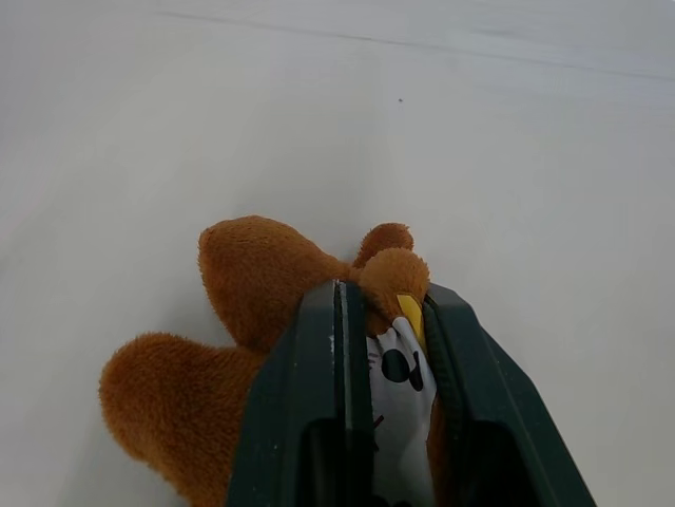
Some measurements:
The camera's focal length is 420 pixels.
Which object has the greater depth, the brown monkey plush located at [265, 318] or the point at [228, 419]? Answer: Looks like the brown monkey plush located at [265, 318].
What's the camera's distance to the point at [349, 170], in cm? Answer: Its depth is about 16.0 centimeters.
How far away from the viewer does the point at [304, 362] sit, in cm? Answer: I'd estimate 6.6 centimeters.
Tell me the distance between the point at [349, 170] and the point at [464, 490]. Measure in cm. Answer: Around 11.9 centimeters.
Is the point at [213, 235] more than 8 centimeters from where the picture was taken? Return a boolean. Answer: True
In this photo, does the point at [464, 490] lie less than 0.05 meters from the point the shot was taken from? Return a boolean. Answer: False
